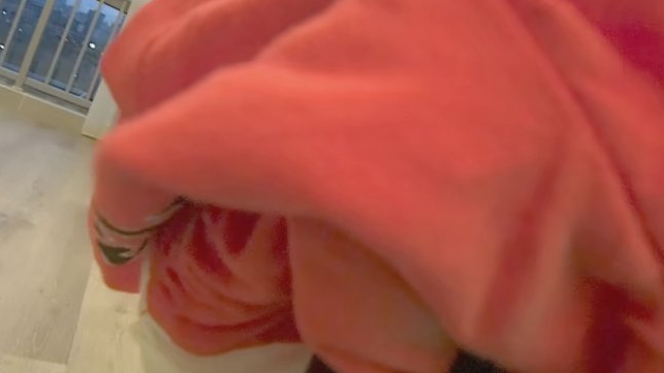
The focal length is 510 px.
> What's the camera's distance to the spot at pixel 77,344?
130 cm
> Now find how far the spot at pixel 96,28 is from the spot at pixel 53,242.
220 cm
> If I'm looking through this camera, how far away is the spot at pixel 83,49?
352 cm
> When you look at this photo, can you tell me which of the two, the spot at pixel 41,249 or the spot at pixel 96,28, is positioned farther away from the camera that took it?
The spot at pixel 96,28
